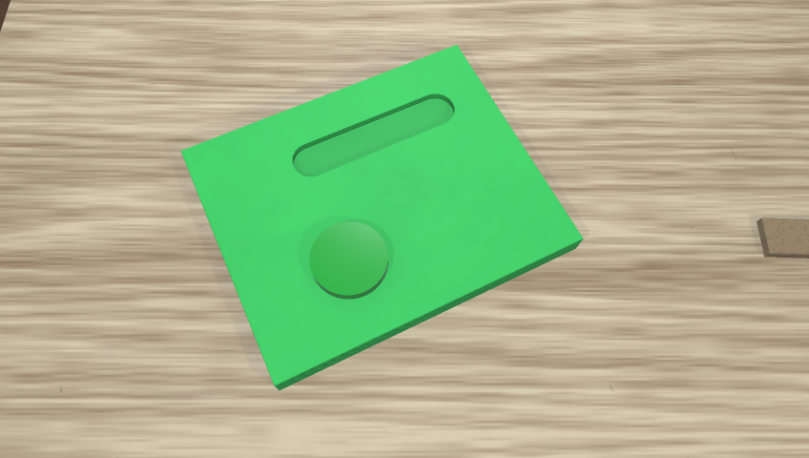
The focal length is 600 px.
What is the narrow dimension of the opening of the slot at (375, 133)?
roughly 2.7 centimetres
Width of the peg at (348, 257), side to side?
roughly 4.9 centimetres
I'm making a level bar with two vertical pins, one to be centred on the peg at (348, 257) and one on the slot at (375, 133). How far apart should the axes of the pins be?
roughly 9.8 centimetres
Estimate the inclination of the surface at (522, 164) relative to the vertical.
roughly 90°
